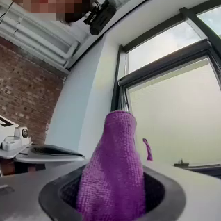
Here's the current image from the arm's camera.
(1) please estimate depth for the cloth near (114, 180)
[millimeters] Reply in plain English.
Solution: From where the picture was taken, the cloth near (114, 180) is about 71 millimetres away.
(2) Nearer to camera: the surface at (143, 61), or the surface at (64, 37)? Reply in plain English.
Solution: Weighing the surface at (143, 61) against the surface at (64, 37) for camera distance, the nearer is the surface at (143, 61).
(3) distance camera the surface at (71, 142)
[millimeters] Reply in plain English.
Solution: The surface at (71, 142) is at a depth of 683 millimetres.
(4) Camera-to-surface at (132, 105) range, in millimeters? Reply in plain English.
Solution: The estimated depth of the surface at (132, 105) from the camera is 957 millimetres.
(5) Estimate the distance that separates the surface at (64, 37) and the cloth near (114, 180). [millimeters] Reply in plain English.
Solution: The estimated distance from the cloth near (114, 180) to the surface at (64, 37) is 1943 millimetres.
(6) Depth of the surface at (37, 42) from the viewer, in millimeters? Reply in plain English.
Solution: The camera sees the surface at (37, 42) at a depth of 1181 millimetres.
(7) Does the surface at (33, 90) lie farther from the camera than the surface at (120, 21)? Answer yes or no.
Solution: yes
